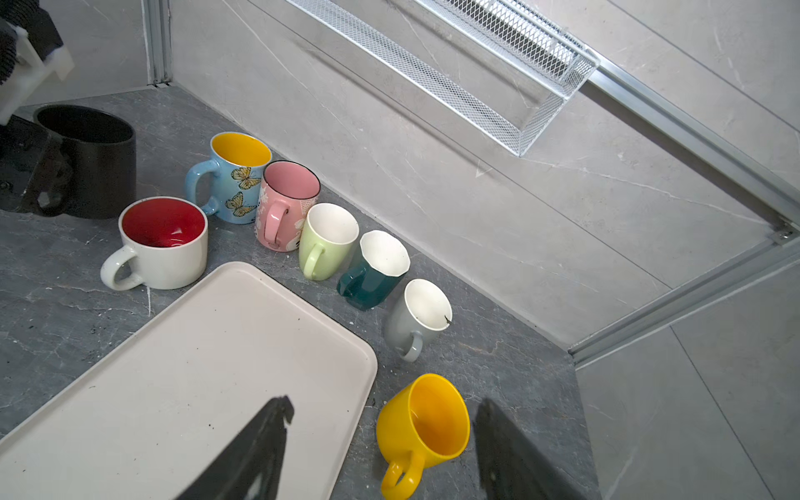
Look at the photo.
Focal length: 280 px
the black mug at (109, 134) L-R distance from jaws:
left 0.32 m
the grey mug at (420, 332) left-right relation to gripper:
right
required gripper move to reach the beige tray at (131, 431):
left 0.25 m, then down 0.18 m, then forward 0.10 m
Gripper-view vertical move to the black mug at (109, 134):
up
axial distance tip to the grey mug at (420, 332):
0.24 m
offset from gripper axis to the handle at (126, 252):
left 0.29 m, then down 0.05 m
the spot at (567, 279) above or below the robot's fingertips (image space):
above
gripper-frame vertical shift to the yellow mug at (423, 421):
down 0.27 m
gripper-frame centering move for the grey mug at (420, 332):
right 0.05 m, then down 0.18 m
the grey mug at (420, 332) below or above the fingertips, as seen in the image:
above
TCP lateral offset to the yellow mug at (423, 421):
right 0.05 m
